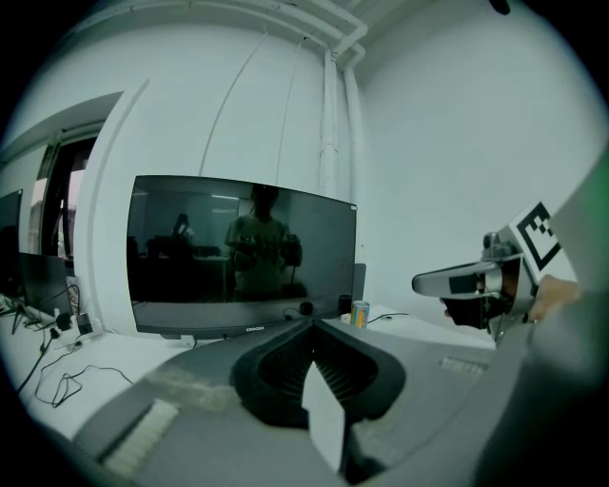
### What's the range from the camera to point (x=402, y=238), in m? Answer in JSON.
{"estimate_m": 0.683}

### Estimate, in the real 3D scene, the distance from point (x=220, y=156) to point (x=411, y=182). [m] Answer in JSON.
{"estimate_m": 0.904}

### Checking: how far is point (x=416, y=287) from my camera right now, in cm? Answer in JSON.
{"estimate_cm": 13.2}

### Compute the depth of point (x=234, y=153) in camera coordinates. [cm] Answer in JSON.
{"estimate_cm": 47.0}

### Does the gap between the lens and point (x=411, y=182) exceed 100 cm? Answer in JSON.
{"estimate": false}

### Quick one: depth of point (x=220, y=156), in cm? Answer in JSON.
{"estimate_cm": 44.6}

